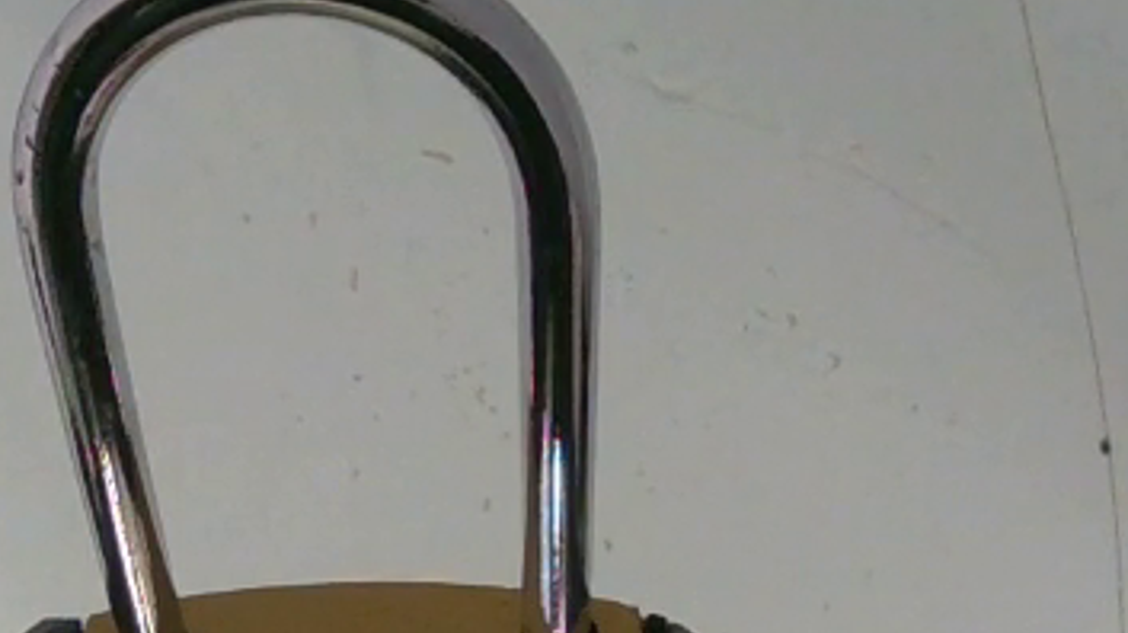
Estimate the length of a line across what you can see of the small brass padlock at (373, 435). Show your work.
Actual span ≈ 5.1 cm
Opposite edges: (82, 466), (587, 414)
Apparent span = √((587 − 82)² + (466 − 414)²) = 508 px
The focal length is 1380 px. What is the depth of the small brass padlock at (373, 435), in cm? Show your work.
Distance from the camera = focal length × actual span ÷ apparent span = 1380 × 5.1 ÷ 508 = 13.9 cm
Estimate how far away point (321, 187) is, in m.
0.320
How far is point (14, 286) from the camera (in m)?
0.374
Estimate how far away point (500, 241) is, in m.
0.305
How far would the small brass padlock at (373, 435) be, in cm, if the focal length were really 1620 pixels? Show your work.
Distance from the camera = focal length × actual span ÷ apparent span = 1620 × 5.1 ÷ 508 = 16.3 cm
